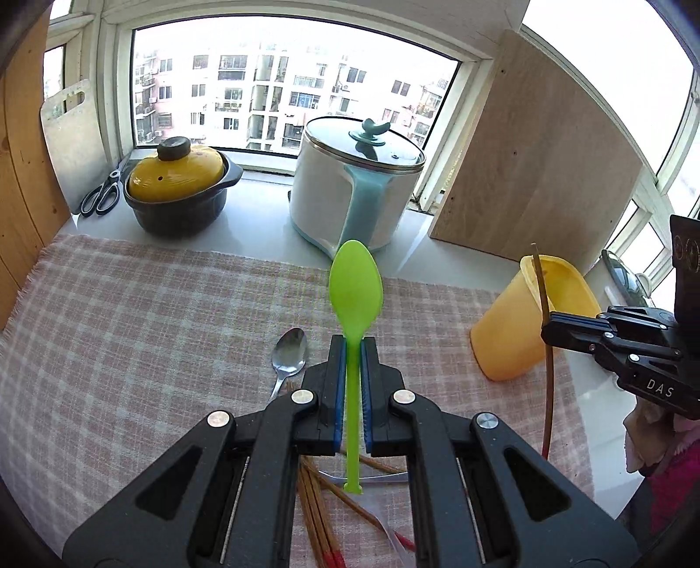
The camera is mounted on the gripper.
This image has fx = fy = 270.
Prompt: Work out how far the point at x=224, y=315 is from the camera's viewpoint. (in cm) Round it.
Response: 27 centimetres

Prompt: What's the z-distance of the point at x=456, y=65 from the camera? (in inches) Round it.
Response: 14 inches

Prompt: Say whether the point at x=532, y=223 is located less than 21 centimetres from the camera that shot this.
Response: no

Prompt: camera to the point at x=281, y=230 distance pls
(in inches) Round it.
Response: 15 inches

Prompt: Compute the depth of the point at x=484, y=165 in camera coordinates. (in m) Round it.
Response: 0.38 metres

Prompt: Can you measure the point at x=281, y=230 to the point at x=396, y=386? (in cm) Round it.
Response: 34 centimetres

